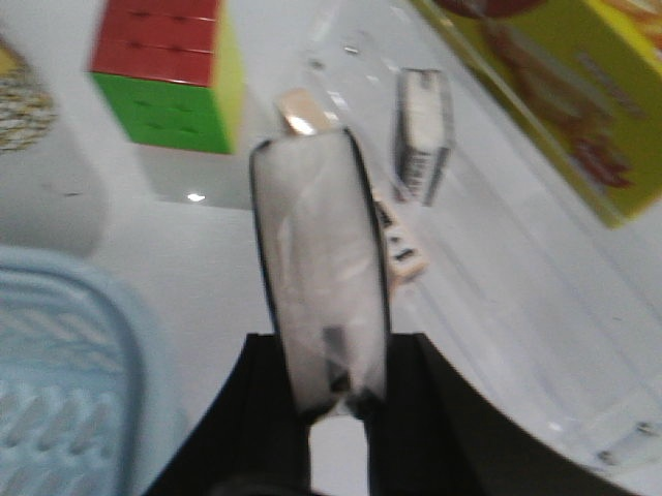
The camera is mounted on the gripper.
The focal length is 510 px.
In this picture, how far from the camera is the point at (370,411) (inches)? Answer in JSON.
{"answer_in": 3.5}
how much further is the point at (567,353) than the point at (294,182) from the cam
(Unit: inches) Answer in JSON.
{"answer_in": 11.8}
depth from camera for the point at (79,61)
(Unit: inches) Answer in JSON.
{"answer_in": 18.3}
